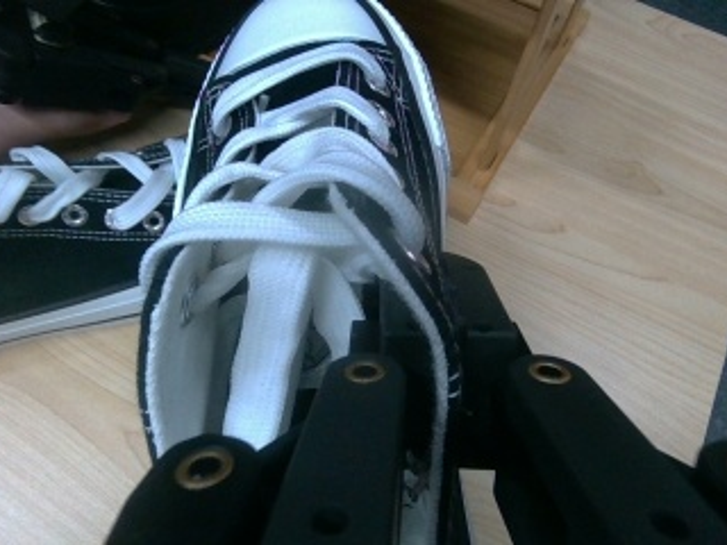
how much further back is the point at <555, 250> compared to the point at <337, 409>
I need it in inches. Around 8.9in.
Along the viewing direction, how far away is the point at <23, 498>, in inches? Around 8.7in.
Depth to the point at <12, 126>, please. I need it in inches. Around 9.5in.
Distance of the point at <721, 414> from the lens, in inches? Around 33.6in.
